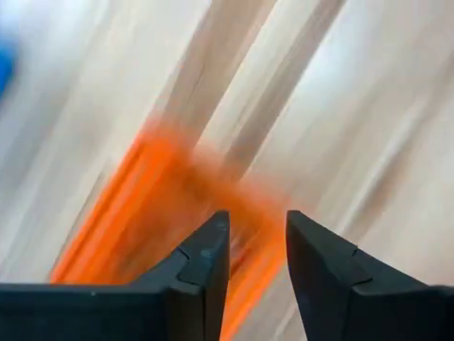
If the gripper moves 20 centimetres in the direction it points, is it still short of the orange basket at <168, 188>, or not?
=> no
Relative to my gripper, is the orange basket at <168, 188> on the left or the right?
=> left
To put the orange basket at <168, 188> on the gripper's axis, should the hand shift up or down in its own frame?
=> down
